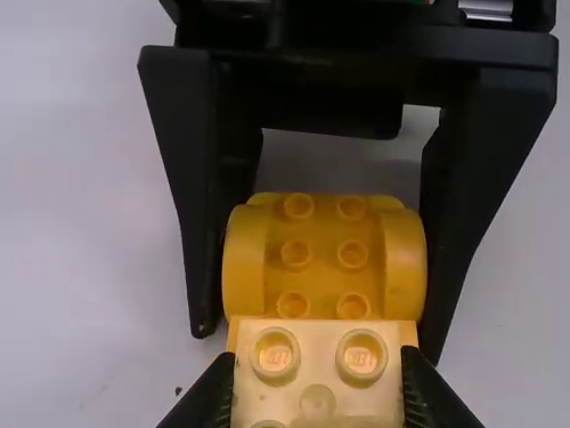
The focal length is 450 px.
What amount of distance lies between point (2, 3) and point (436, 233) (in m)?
0.251

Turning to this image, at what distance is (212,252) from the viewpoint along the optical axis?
11.9 cm

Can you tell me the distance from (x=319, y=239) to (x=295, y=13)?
5.4cm

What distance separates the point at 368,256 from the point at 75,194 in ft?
0.387

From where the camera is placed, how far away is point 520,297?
0.472 ft

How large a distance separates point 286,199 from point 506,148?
2.14 inches

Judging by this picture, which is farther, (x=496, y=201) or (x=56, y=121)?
(x=56, y=121)

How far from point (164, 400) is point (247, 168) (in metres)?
0.073

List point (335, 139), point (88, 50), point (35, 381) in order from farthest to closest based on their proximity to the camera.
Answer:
point (88, 50), point (335, 139), point (35, 381)

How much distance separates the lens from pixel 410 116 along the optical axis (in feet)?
0.622

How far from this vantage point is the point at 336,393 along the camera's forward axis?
0.266 feet

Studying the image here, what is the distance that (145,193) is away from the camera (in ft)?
0.561

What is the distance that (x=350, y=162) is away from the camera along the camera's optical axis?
0.580 feet

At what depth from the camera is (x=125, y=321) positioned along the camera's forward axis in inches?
5.67

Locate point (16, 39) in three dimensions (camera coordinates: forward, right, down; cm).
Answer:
(22.2, -12.9, -8.4)

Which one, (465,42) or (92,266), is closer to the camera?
(465,42)

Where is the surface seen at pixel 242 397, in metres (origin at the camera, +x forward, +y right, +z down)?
(0.083, -0.008, 0.034)

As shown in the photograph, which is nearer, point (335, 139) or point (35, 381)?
point (35, 381)

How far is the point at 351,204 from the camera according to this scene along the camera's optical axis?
0.115 m

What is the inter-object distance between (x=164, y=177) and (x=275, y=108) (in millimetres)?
58

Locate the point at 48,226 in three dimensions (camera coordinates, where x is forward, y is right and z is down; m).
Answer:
(0.164, -0.084, 0.005)

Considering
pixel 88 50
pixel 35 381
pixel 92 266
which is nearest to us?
pixel 35 381

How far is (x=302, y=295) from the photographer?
10.6 cm
